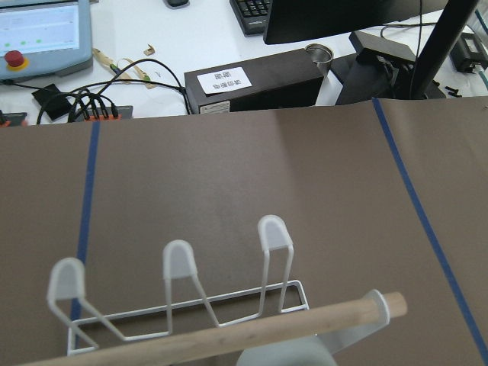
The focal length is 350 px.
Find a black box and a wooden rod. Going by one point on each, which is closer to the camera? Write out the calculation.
Black box: at (285, 79), depth ≈ 59.6 cm
Wooden rod: at (171, 350), depth ≈ 17.7 cm
Depths: 17.7 < 59.6
Answer: wooden rod
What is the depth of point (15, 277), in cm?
36.3
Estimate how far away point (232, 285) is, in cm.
37.2
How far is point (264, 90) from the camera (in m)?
0.581
